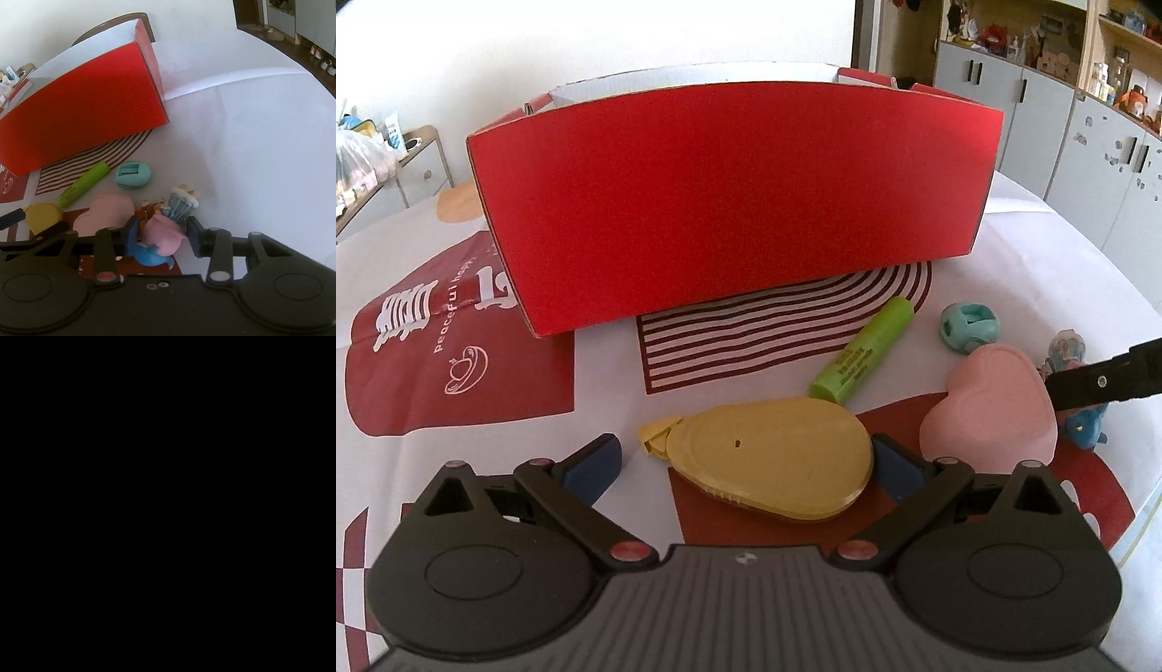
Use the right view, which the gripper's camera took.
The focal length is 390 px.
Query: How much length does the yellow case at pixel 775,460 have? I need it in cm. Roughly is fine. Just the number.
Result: 7
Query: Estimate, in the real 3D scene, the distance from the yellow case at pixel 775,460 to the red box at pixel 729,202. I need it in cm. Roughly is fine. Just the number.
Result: 11
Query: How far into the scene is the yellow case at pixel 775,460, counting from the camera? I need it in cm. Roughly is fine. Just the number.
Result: 14
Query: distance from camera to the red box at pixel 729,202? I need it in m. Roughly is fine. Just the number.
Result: 0.16
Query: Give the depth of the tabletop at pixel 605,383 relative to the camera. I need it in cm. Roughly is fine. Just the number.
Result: 18
